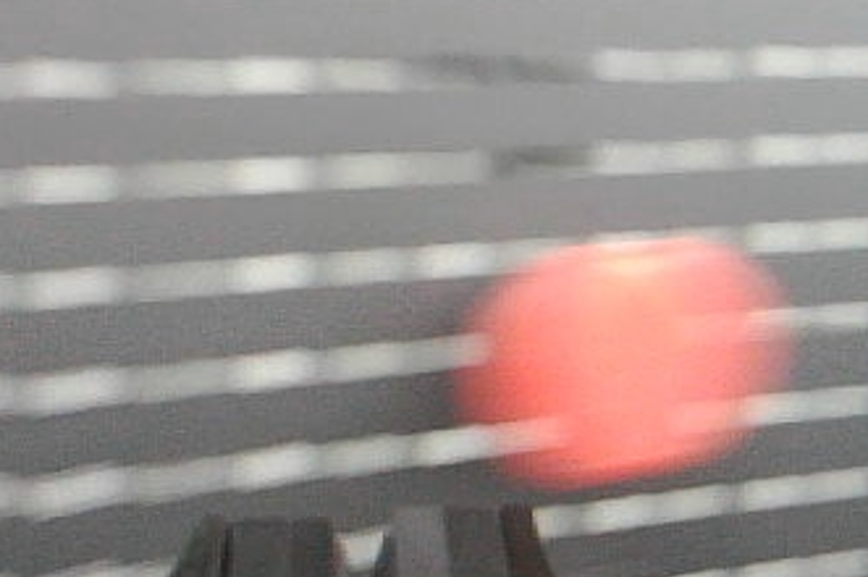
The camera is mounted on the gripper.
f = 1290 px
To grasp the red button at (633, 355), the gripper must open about 4 cm.
